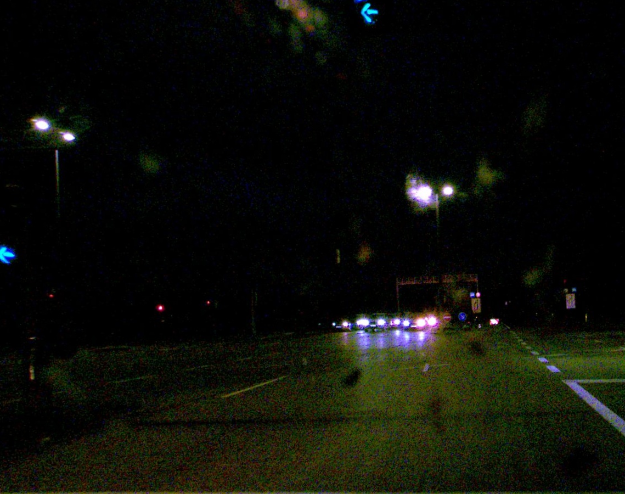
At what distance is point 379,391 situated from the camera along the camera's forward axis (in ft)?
35.0

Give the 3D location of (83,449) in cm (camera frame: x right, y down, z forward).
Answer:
(-261, 241, 724)

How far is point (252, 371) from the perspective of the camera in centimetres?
1643

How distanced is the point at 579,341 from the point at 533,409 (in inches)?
741

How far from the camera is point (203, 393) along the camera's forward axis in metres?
11.8

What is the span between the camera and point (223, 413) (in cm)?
911

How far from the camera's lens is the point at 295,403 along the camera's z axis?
9.71 metres

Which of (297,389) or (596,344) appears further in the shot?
(596,344)

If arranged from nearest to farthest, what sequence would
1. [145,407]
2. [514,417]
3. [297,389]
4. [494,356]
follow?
1. [514,417]
2. [145,407]
3. [297,389]
4. [494,356]

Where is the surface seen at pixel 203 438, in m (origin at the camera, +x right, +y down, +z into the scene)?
(-1.37, 2.45, 7.42)

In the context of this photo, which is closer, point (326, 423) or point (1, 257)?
point (326, 423)

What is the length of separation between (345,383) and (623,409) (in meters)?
6.58

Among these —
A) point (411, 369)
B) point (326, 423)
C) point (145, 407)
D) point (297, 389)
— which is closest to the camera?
point (326, 423)

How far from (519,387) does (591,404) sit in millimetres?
2443

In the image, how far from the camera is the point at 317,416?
8.29 m

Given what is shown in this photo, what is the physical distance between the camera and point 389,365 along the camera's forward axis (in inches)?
633

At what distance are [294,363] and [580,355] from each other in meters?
9.70

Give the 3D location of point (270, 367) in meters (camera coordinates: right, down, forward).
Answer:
(-1.25, 3.70, 17.49)

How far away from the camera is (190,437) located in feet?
24.7

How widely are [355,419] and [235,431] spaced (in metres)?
1.61

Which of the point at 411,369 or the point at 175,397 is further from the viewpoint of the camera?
the point at 411,369

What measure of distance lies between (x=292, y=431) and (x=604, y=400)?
16.4ft

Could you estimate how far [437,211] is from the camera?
4188cm
